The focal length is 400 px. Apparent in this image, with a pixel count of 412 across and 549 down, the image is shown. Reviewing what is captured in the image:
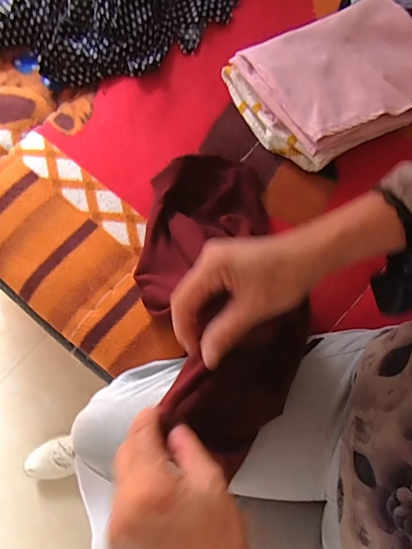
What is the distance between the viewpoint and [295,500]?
39.4 cm

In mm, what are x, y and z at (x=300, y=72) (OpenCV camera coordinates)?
(119, -254, 522)

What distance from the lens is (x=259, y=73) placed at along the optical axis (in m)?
0.517

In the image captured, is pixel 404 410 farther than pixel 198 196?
No

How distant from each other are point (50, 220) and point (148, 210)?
12.2cm

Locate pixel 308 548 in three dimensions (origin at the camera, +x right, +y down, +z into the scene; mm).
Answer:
(99, 264, 373)

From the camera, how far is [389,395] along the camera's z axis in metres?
0.322

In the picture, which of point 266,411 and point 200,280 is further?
point 266,411

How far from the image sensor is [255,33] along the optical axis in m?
0.603

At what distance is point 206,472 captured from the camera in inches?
9.70

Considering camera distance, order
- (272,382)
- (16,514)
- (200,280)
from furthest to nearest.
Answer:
(16,514) → (272,382) → (200,280)

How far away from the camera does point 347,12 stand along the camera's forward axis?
0.570 meters

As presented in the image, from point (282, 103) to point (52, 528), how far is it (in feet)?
3.047

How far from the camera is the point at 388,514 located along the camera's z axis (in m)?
0.278

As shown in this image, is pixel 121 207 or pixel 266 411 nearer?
pixel 266 411

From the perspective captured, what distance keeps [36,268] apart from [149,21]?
0.362 meters

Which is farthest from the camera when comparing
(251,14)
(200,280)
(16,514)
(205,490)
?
(16,514)

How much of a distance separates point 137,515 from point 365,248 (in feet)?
0.733

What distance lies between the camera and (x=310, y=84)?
1.689ft

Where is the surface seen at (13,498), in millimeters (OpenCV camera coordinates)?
(-417, 486, 841)

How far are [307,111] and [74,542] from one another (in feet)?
3.071

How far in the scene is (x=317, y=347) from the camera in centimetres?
41.8

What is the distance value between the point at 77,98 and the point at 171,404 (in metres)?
0.461
